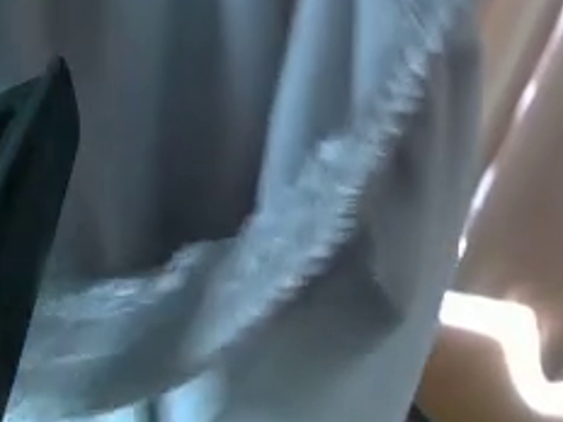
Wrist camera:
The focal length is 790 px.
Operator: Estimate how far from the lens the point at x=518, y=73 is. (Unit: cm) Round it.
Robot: 81 centimeters
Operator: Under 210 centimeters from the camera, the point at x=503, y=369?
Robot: yes
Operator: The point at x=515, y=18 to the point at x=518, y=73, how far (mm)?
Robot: 70 millimeters
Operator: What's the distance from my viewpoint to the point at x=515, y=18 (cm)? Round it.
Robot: 76 centimeters
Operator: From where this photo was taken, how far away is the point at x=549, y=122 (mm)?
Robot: 821 millimeters
